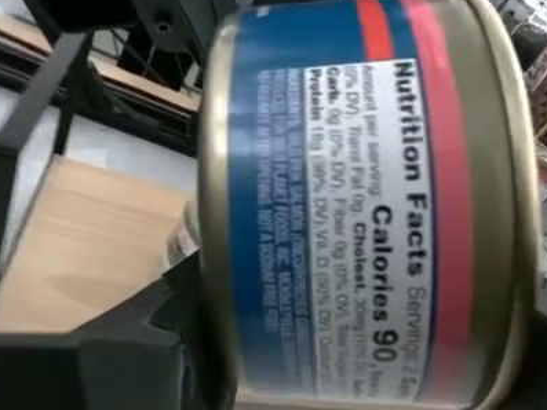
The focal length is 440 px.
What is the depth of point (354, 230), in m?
0.068
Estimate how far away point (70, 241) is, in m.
0.316
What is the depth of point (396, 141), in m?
0.069
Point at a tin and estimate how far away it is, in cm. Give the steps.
Pixel: (368, 176)
Edges: (199, 196), (538, 196)
Size in pixels = 538 - 199 = 339 px
Physical size ≈ 5.2 cm
Distance = focal length * physical size / size in pixels = 440 * 5.2 / 339 = 6.7 cm
